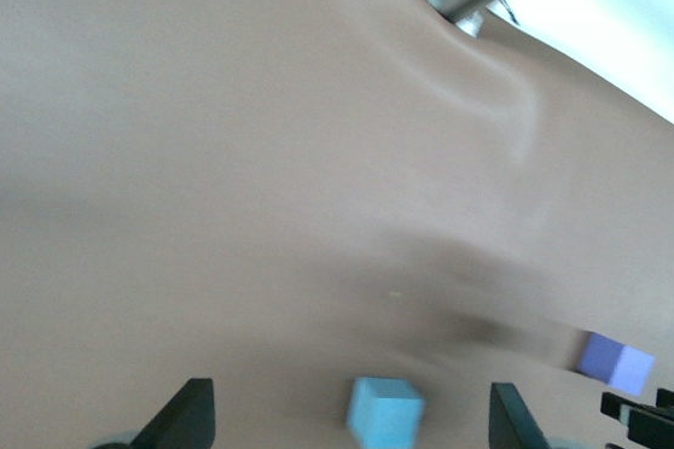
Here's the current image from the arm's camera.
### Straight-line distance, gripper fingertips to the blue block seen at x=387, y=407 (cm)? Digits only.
38

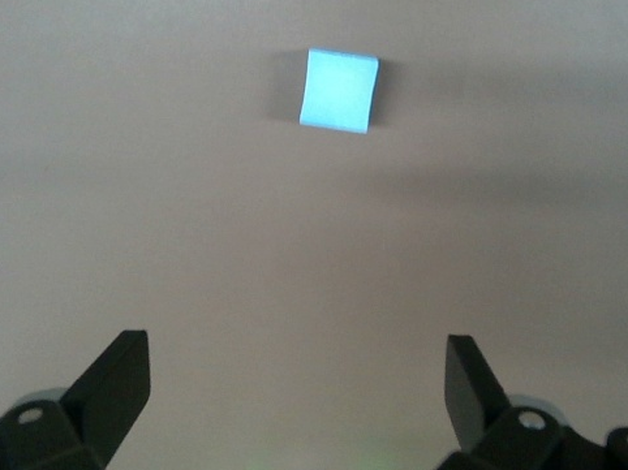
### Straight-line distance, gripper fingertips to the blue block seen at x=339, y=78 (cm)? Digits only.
29

